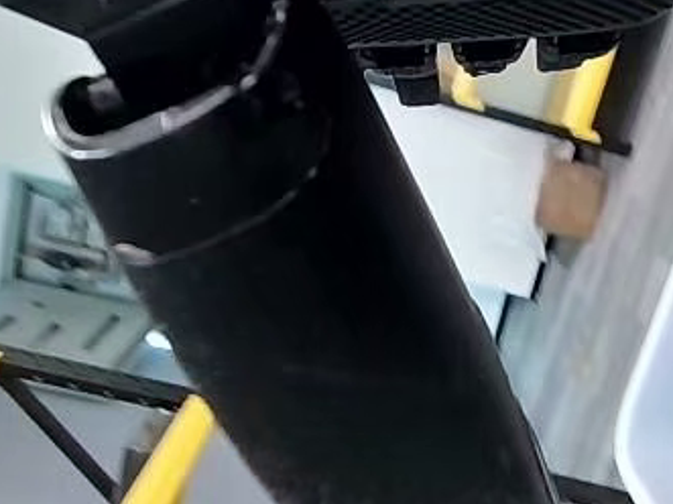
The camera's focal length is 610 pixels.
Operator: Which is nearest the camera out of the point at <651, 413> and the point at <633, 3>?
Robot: The point at <633, 3>.
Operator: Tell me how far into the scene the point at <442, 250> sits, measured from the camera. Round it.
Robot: 3 in.
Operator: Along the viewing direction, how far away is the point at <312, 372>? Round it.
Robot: 3 in.
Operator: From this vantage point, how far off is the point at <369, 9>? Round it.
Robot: 3 in.
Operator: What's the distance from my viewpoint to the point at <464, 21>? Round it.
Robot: 3 in.
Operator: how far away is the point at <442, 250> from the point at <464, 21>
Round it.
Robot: 1 in.
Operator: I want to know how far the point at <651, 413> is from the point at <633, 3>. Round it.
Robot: 24 in.
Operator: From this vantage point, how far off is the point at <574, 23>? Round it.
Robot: 3 in.
